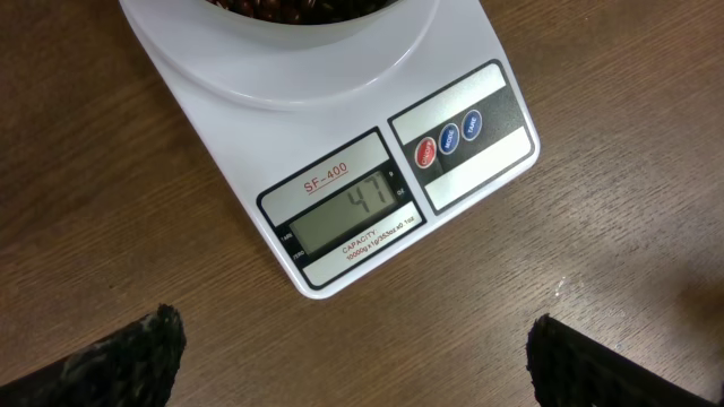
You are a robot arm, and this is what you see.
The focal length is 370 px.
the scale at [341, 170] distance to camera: 176 millimetres
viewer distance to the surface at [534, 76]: 216 millimetres
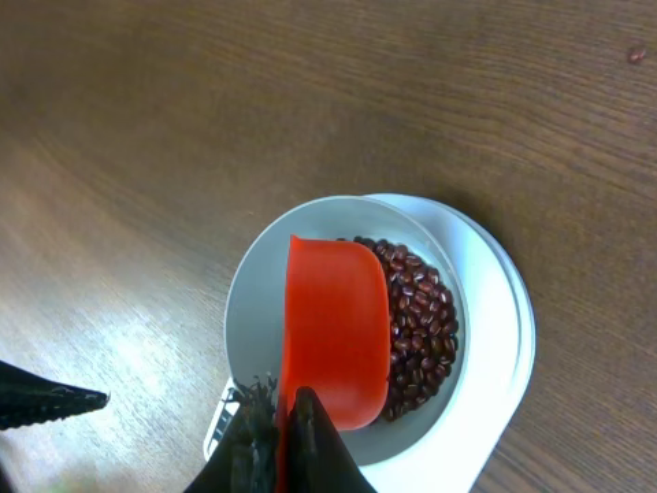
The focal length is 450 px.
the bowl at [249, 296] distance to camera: 234 millimetres
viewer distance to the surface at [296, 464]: 68 millimetres
